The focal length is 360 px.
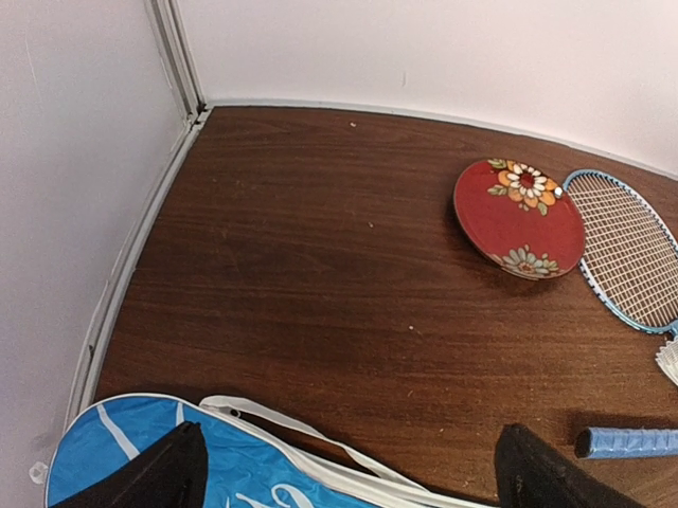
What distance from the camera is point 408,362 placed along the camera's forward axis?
28.3cm

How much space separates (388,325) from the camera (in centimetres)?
29.9

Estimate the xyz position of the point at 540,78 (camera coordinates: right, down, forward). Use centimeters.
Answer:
(25.8, -24.9, 38.4)

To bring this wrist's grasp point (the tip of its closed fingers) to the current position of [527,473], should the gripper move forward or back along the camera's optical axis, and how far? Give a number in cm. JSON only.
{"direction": "back", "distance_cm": 2.1}

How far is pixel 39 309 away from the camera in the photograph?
247 millimetres

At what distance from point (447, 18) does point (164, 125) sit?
39.4 cm

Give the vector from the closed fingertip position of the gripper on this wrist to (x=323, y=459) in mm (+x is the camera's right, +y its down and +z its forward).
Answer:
(-19, 89, 139)

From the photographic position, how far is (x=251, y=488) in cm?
21.3

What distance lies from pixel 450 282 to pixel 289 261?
15.1 centimetres

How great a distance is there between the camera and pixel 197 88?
458 mm

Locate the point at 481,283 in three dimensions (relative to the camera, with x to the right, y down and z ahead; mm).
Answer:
(126, 17, 321)

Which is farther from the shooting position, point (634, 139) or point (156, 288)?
point (634, 139)

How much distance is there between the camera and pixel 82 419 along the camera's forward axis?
228 millimetres

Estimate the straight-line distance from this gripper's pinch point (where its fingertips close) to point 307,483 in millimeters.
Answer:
158

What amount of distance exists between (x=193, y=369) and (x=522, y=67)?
1.672 ft

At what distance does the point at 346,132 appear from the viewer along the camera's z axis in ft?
1.382

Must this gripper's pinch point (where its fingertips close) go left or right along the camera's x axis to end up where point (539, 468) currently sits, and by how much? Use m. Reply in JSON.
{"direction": "right", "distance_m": 0.044}

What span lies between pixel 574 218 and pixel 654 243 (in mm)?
148

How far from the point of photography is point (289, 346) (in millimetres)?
288

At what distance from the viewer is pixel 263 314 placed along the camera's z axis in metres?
0.302

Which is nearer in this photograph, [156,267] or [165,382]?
[165,382]

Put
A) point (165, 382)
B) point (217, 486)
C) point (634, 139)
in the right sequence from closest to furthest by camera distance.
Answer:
point (217, 486) → point (165, 382) → point (634, 139)

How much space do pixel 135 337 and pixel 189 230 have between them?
12.3 cm

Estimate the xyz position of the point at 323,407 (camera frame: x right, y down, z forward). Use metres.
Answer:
(-0.019, 0.112, 0.264)

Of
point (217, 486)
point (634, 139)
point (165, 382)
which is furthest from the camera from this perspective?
point (634, 139)

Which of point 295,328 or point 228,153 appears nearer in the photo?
point 295,328

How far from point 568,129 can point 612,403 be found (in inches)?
15.41
